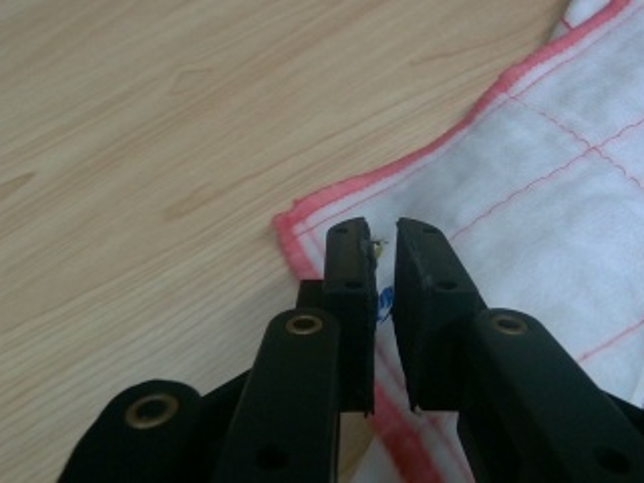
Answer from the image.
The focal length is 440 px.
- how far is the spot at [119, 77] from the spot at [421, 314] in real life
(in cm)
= 18.5
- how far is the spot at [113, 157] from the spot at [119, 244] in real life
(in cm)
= 4.1
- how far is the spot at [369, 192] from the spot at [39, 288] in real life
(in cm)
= 12.0
